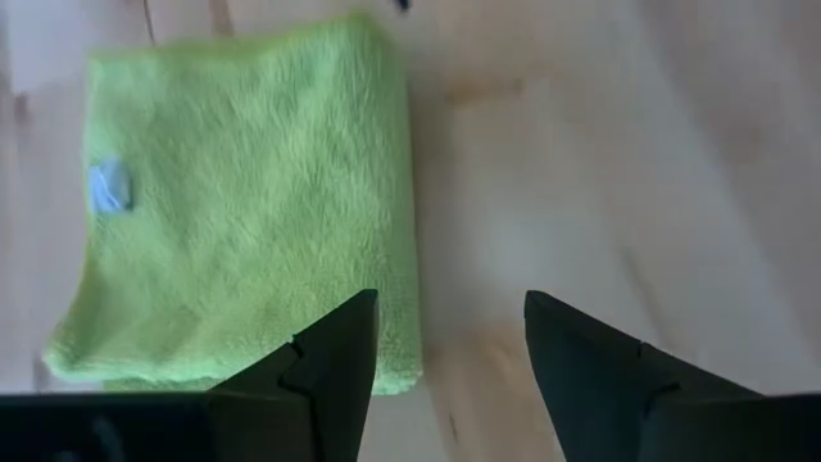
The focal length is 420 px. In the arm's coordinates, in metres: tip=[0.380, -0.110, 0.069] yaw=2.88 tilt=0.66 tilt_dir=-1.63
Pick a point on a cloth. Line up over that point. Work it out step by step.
Cloth: at (109, 184)
Spot straight below the gripper: (462, 325)
Error right in the image ≈ -0.151 m
Error up in the image ≈ 0.060 m
Image right, in the arm's axes = (cos(yaw), sin(yaw)) = (cos(2.88), sin(2.88)) = (-0.966, 0.259)
Image up, in the arm's axes = (-sin(yaw), cos(yaw)) = (-0.259, -0.966)
Move = error right * image right + error up * image up = -0.151 * (-0.966, 0.259) + 0.060 * (-0.259, -0.966) = (0.130, -0.097) m
Goal = tip + move = (0.380, -0.110) + (0.130, -0.097) = (0.510, -0.207) m
Length of the move = sqrt(0.130^2 + (-0.097)^2) = 0.162 m
Lined up to begin with (within 0.02 m)? 0.162 >= 0.02, so no
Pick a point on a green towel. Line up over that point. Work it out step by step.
Green towel: at (252, 126)
Spot straight below the gripper: (462, 325)
Error right in the image ≈ -0.091 m
Error up in the image ≈ 0.088 m
Image right, in the arm's axes = (cos(yaw), sin(yaw)) = (cos(2.88), sin(2.88)) = (-0.966, 0.259)
Image up, in the arm's axes = (-sin(yaw), cos(yaw)) = (-0.259, -0.966)
Move = error right * image right + error up * image up = -0.091 * (-0.966, 0.259) + 0.088 * (-0.259, -0.966) = (0.065, -0.109) m
Goal = tip + move = (0.380, -0.110) + (0.065, -0.109) = (0.445, -0.219) m
Length of the move = sqrt(0.065^2 + (-0.109)^2) = 0.127 m
Lined up to begin with (within 0.02 m)? 0.127 >= 0.02, so no
